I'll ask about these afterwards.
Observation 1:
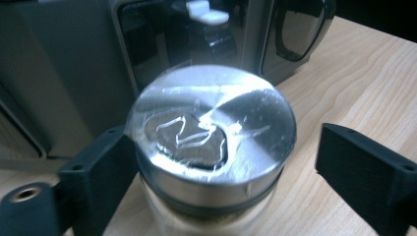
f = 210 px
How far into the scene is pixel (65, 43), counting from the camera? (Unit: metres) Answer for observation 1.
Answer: 0.080
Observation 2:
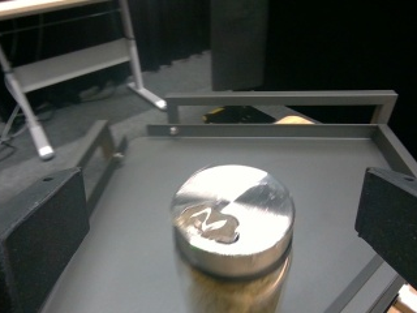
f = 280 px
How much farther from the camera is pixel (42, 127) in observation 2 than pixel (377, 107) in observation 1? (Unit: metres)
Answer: 1.656
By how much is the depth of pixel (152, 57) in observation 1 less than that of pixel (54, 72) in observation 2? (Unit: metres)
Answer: 1.658
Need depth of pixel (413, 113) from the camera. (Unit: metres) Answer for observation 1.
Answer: 0.198
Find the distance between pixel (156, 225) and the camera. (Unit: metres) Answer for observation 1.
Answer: 0.116
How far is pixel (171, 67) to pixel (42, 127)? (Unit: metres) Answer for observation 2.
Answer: 1.260
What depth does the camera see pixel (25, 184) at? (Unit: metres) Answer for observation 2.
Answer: 1.409
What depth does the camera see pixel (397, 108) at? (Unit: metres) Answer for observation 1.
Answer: 0.201
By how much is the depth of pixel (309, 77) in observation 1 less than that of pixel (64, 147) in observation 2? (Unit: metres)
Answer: 1.444
